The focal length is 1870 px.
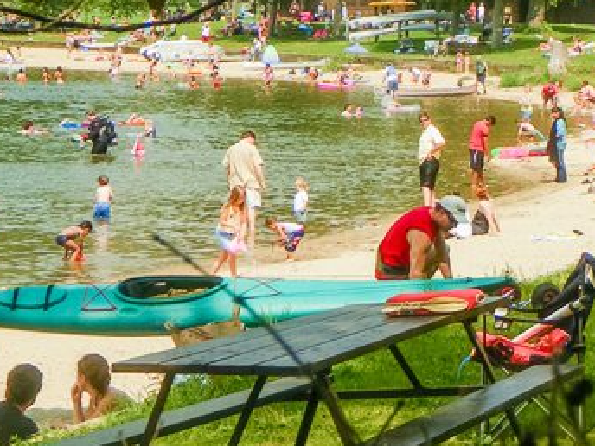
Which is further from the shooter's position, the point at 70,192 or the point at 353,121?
the point at 353,121

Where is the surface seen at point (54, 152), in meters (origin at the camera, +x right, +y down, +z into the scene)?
(-5.57, -1.62, 44.33)

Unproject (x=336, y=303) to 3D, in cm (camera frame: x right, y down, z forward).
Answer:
(32, 66, 1540)

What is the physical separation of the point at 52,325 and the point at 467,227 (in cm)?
834

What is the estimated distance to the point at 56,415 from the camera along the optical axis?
13.9 meters

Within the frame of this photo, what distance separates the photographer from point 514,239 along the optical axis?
23995mm

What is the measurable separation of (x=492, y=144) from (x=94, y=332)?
2777cm

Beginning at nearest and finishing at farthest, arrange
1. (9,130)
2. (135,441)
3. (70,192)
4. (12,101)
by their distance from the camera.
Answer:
1. (135,441)
2. (70,192)
3. (9,130)
4. (12,101)

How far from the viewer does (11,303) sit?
17.3 meters

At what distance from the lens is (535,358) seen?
10434 millimetres

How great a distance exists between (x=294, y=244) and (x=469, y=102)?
118ft

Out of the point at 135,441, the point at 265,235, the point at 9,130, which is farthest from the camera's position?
the point at 9,130

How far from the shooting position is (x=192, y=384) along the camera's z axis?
469 inches

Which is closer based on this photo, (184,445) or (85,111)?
(184,445)

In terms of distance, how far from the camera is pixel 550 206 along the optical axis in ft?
94.8

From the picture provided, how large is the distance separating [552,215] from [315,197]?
23.1 feet

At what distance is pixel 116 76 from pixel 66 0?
73512 mm

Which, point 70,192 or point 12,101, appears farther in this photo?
point 12,101

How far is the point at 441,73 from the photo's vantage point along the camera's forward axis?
7347cm

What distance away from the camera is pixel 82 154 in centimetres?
4383

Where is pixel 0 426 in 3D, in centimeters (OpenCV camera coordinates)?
(-172, 119, 1124)

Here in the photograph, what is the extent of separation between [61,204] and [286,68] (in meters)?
47.4

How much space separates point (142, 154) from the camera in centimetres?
4204
